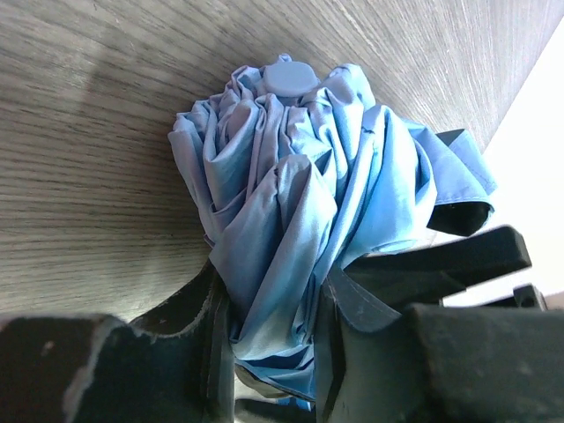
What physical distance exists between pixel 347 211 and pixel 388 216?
1.6 centimetres

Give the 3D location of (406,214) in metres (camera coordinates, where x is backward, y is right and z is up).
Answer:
(-0.113, 0.040, 0.000)

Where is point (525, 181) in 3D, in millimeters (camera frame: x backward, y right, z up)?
(-605, 429, 57)

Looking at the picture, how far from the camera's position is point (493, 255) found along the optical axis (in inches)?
6.37

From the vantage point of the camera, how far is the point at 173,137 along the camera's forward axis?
0.333 ft

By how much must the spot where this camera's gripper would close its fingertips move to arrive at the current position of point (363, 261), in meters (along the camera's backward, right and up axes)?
(-0.029, 0.045, -0.006)

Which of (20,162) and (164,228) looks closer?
(20,162)

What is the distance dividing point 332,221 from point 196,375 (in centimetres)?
5.8

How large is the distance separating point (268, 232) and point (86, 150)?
5.3 centimetres

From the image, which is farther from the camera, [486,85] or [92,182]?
[486,85]

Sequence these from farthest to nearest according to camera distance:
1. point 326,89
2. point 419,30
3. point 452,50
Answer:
1. point 452,50
2. point 419,30
3. point 326,89

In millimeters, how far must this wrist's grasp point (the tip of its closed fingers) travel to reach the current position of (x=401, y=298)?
76

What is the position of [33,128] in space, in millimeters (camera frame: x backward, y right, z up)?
(-79, -57, 20)

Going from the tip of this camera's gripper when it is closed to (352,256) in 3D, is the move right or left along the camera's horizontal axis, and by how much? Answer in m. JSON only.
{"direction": "right", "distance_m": 0.028}

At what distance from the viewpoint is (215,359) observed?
9.3 centimetres

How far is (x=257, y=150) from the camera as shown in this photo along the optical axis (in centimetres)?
9.8

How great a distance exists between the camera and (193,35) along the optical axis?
0.319ft

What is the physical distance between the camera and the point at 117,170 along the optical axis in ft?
0.326

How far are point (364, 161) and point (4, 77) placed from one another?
9.1 centimetres

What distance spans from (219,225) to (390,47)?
0.143 meters

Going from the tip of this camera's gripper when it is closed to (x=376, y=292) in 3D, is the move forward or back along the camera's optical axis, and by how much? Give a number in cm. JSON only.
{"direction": "forward", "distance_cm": 2.8}

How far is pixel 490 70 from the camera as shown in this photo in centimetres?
36.6

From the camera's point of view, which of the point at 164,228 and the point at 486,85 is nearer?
the point at 164,228

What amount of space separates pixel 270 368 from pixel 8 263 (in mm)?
98

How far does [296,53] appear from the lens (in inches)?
5.19

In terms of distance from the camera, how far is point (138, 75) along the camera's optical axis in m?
0.091

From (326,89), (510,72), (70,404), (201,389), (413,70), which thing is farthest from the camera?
(510,72)
